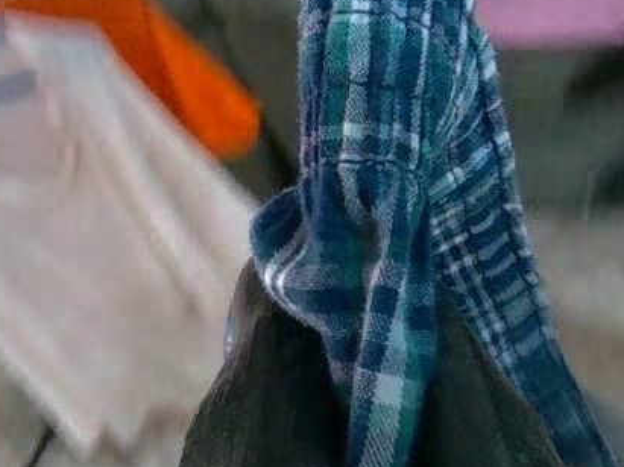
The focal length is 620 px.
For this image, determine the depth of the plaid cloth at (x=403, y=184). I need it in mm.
That's 67 millimeters.
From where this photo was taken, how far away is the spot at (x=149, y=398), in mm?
Approximately 883 millimeters.
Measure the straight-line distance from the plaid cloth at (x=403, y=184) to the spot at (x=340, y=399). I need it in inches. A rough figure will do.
Approximately 1 inch.
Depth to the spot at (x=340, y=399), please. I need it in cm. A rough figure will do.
The camera is 6 centimeters from the spot at (x=340, y=399).
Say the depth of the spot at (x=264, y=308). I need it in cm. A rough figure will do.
Its depth is about 7 centimeters.
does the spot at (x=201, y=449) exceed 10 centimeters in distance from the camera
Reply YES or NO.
NO
